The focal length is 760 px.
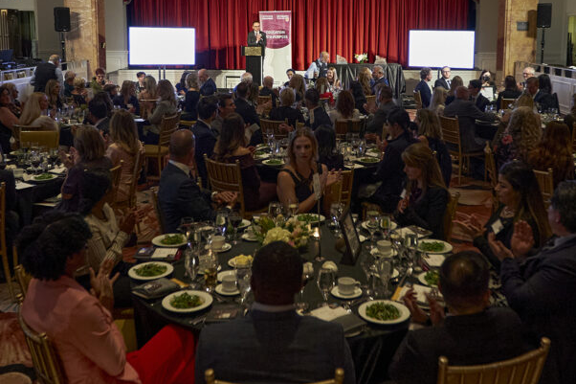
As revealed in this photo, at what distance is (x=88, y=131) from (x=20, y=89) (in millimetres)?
8529

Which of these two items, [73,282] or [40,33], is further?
[40,33]

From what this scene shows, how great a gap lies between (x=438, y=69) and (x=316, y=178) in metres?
14.1

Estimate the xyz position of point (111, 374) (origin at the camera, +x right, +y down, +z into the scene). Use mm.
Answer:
(-663, 685, 2864)

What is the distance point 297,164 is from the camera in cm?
528

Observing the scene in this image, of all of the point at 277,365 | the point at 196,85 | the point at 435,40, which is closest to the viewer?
the point at 277,365

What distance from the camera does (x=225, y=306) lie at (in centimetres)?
327

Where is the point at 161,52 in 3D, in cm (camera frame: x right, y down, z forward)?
(-303, -334, 1807)

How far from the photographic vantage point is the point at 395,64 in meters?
17.2

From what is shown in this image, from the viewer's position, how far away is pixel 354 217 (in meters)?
4.51

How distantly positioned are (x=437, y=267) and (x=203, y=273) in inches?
44.7

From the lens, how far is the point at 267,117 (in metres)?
8.99

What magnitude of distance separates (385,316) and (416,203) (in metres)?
1.79

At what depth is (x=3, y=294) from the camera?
221 inches

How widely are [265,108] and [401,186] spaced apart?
4.85 meters

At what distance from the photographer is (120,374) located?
2.89 metres

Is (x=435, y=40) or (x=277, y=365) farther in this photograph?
(x=435, y=40)

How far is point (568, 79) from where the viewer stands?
43.7 feet

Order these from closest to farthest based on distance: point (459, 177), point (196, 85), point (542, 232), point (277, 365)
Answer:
point (277, 365) < point (542, 232) < point (459, 177) < point (196, 85)

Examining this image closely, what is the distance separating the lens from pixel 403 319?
3.09 metres

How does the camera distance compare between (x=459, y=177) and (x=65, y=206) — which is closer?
(x=65, y=206)

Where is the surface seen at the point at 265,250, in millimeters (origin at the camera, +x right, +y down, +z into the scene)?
(-75, 195, 2544)

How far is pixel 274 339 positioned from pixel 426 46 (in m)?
16.4
